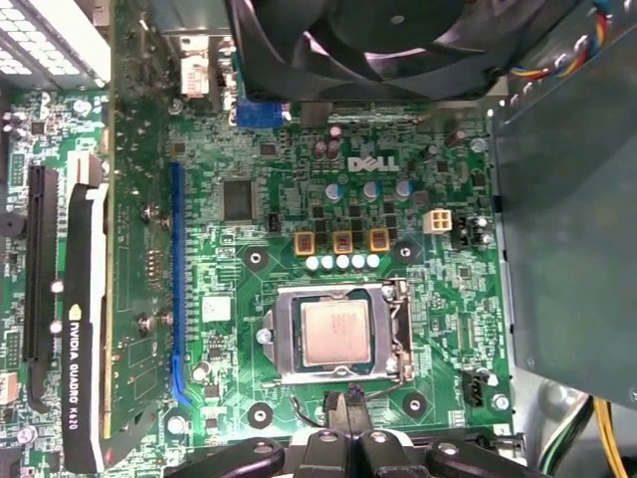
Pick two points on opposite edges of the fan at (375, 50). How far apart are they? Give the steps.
Physical size ≈ 9.3 cm
Endpoints: (238, 50), (529, 50)
Size in pixels = 529 − 238 = 291 px
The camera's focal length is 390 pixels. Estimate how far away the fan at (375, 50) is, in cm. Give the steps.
Depth = focal length × physical size / size in pixels = 390 × 9.3 / 291 = 12.5 cm
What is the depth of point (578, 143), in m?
0.157
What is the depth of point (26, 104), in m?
0.196
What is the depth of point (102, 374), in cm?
11.8
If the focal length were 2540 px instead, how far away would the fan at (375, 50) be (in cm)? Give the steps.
Depth = focal length × physical size / size in pixels = 2540 × 9.3 / 291 = 81.2 cm
